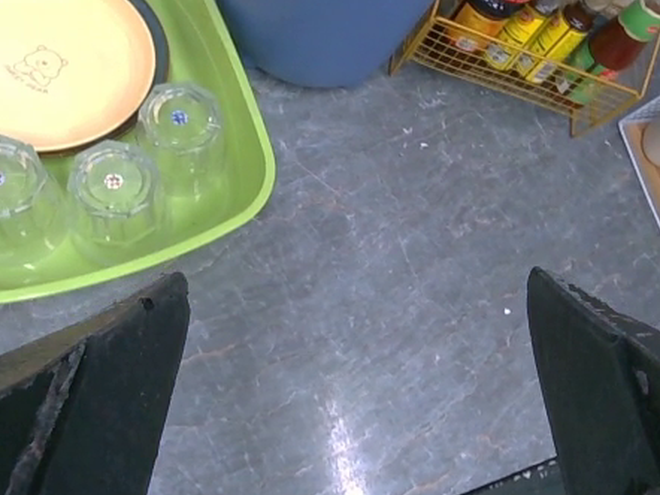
- Work out how far point (x=445, y=485) is from point (x=78, y=386). (Unit: centimeters) Digits only.
= 51.7
- how far away is point (x=147, y=346) from the camera in this shot
(Unit: centimeters) Digits only.
= 12.4
- Find the distance between point (x=233, y=323) and point (x=333, y=159). (Unit: centimeters) Digits only.
= 19.9
- What depth does the camera see point (x=179, y=235) at, in centimeters? Digits only.
= 54.5
- Point (x=303, y=467) and point (x=147, y=346): distance, in centimeters? Digits only.
= 43.2
- Compare the depth of point (x=333, y=159) and point (x=78, y=386); which is closer to the camera?
= point (x=78, y=386)
- Estimate the camera's range to point (x=303, y=467). (Unit: centimeters) Digits only.
= 52.1
- Estimate the distance between the camera and point (x=445, y=485). (Unit: centimeters) Digits only.
= 55.1
